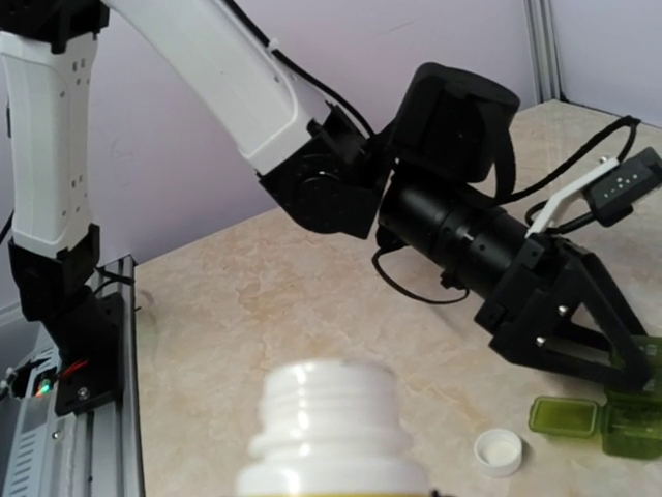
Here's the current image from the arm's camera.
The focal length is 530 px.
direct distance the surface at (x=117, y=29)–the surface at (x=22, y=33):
343 mm.
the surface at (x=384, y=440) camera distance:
80 mm.
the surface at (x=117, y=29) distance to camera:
621 mm.
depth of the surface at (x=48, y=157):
385 mm.
